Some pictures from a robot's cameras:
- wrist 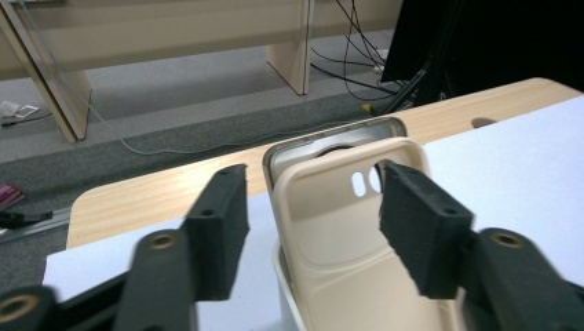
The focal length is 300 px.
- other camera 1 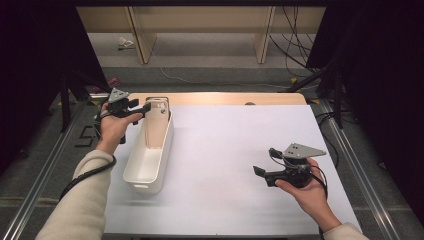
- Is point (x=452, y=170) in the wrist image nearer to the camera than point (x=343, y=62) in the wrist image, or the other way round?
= point (x=452, y=170) in the wrist image
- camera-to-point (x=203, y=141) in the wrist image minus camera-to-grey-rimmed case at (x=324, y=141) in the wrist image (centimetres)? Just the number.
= 131.0
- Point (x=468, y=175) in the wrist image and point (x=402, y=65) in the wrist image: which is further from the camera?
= point (x=402, y=65) in the wrist image
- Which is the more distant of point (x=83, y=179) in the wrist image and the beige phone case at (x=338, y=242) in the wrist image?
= point (x=83, y=179) in the wrist image
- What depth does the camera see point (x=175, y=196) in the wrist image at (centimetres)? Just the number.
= 32.9
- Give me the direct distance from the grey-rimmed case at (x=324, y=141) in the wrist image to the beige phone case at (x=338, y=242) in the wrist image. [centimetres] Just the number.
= 5.1
